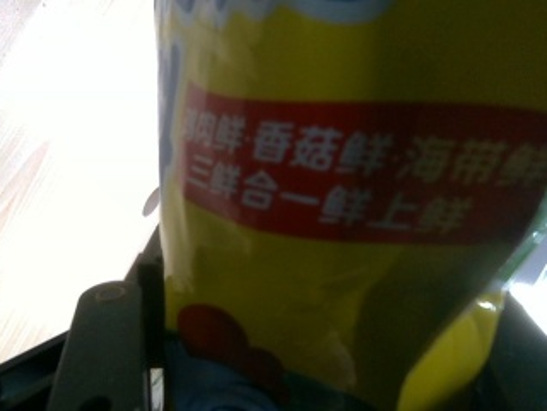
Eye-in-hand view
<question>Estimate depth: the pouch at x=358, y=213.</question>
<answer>5.3 cm</answer>
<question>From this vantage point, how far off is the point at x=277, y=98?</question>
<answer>5.0 cm</answer>
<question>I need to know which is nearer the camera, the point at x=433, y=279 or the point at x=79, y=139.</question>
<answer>the point at x=433, y=279</answer>
